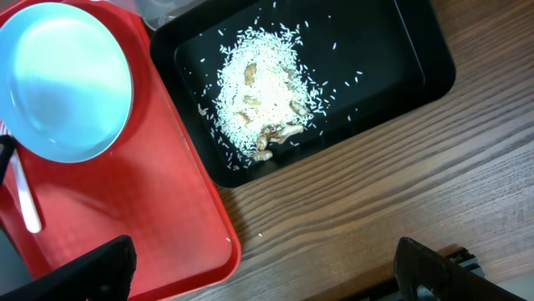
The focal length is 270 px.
To get the tool pointing straight at the black tray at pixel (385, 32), which way do I go and by how much?
A. 5in left / 3in up B. 5in right / 3in down C. 5in left / 3in down D. 5in right / 3in up
D

In the direction the gripper is pointing, how far off is the black tray?
A. 6in B. 10in
B

The white fork is how far from the camera?
A. 9in B. 15in C. 3in D. 5in
B

L/R offset to the white fork from the tips?
A. 13in left B. 13in right
A

